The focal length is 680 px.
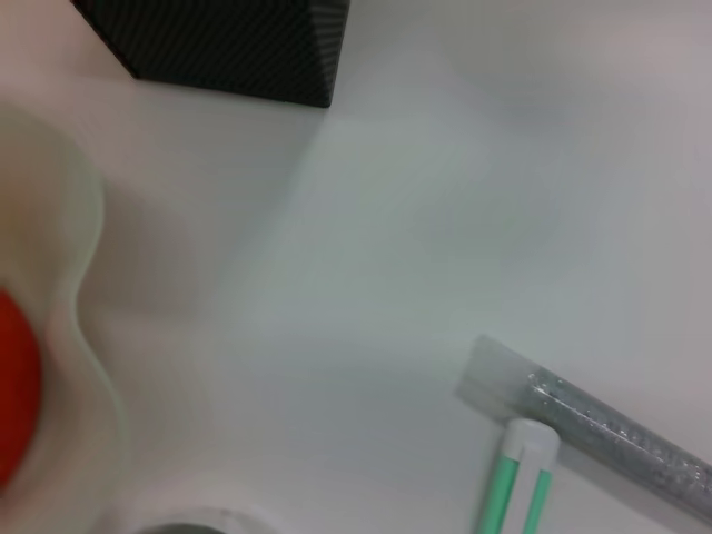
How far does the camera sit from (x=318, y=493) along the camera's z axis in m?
0.213

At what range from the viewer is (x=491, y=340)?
218mm

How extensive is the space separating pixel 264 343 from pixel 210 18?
0.328 feet

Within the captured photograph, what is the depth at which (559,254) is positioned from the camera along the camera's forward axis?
0.221 meters

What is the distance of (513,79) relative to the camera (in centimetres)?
23.2

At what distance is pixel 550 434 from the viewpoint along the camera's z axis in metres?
0.206

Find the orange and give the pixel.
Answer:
(17, 406)

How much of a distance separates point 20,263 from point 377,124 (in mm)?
126

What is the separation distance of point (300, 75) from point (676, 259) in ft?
0.437

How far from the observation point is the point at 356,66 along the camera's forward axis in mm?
236

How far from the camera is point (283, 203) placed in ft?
0.753

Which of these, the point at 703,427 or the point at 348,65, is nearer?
the point at 703,427

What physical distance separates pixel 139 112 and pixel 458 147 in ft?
0.365

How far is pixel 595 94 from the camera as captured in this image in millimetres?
229

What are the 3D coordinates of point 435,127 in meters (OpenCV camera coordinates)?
(0.030, -0.049, 0.231)

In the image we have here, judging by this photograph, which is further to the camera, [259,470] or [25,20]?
[25,20]

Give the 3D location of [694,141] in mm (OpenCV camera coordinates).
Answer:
(114, -42, 225)
